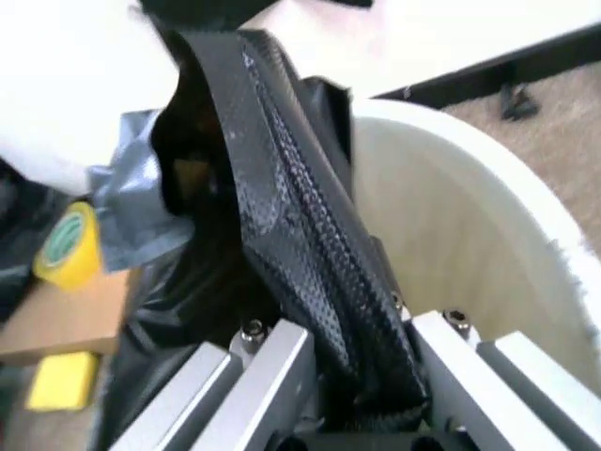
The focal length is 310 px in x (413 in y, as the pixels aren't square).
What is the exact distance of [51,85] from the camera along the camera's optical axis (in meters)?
0.496

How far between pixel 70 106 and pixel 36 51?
78 mm

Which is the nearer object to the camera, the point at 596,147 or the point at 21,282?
the point at 596,147

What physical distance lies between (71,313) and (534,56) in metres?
0.815

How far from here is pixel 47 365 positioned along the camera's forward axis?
53.2 cm

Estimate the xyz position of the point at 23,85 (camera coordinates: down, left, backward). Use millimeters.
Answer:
(-174, 449, -498)

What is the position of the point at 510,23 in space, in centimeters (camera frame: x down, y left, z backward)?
(-21.7, -30.3, -42.6)

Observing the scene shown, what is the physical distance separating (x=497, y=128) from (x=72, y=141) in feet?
2.457

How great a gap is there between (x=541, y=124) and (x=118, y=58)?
2.125ft

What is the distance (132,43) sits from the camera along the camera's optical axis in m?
0.448

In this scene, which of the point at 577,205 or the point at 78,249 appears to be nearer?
the point at 577,205

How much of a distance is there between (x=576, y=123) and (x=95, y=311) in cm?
77.9

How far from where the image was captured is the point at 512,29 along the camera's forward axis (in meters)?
0.433

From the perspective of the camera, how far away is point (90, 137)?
1.860ft

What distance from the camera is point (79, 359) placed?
51.6 cm

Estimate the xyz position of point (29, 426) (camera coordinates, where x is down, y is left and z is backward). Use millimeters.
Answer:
(260, 466, -529)

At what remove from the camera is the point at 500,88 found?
493 millimetres

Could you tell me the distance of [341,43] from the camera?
1.472 ft

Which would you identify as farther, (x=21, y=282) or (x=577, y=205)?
(x=21, y=282)

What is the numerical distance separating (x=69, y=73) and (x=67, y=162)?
0.606 ft

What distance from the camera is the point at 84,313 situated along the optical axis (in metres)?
0.512
